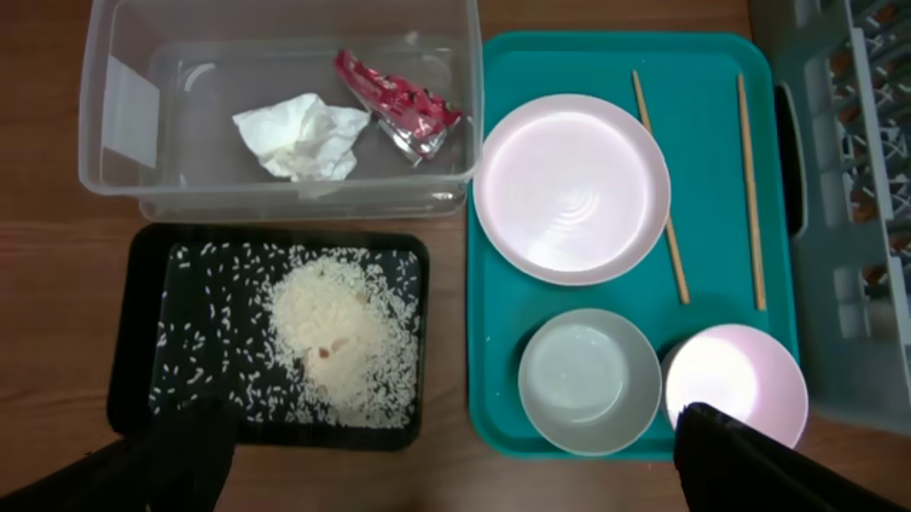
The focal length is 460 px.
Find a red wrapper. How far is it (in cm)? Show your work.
Pixel: (397, 100)
Edges: (336, 58), (442, 142)
Apparent span = sqrt((442 - 336)**2 + (142 - 58)**2) = 135 px
True span ~ 13.1 cm
Depth = focal length * true span / apparent span = 460 * 13.1 / 135 = 44.6 cm
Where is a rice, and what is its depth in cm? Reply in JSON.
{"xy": [340, 334], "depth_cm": 42.9}
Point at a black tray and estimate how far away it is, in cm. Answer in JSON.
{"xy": [141, 398], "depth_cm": 41.6}
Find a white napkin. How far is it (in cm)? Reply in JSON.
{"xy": [298, 135], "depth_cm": 42.0}
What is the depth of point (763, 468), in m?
0.069
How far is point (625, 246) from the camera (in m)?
0.444
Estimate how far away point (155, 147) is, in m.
0.430
